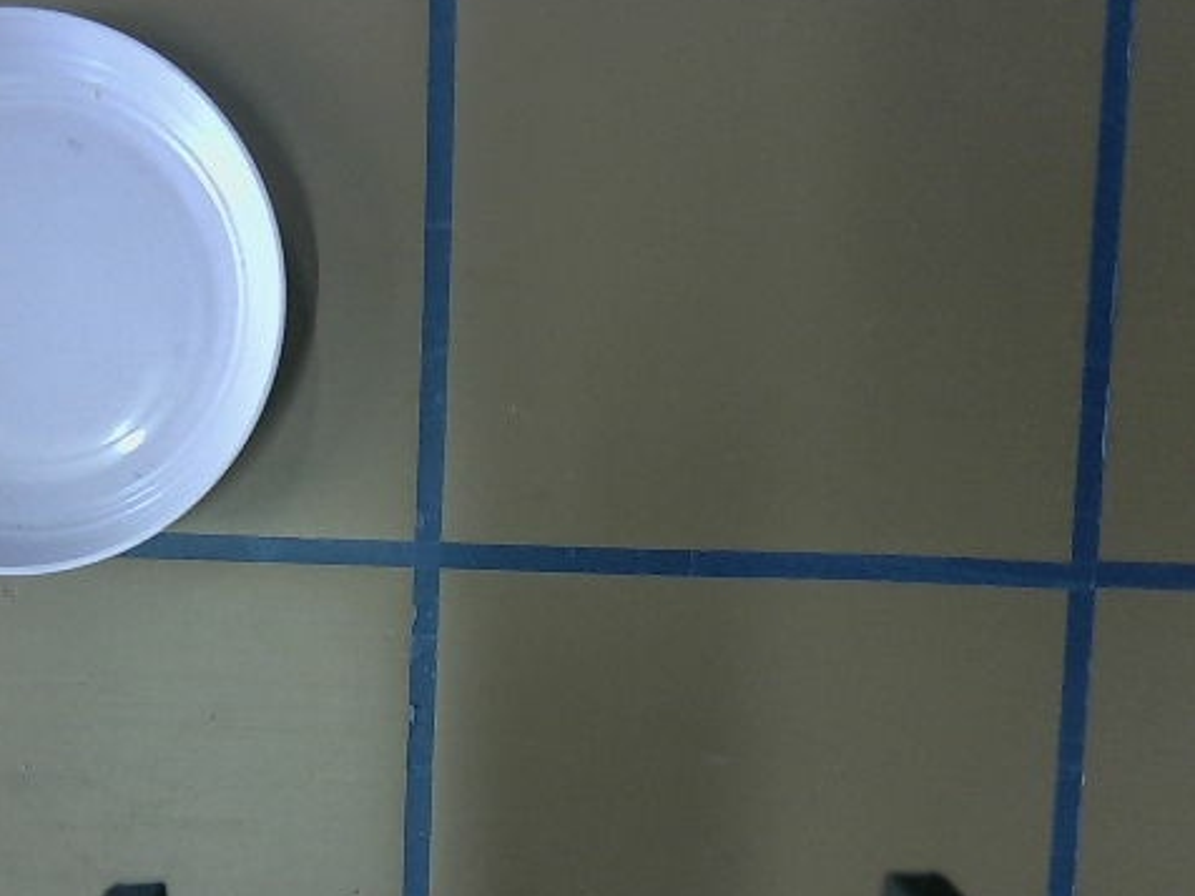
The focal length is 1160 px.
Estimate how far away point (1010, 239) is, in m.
0.417
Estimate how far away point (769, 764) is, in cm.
43.1
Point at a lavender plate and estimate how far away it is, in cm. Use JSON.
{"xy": [11, 289], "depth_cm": 42.9}
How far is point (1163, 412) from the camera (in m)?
0.419
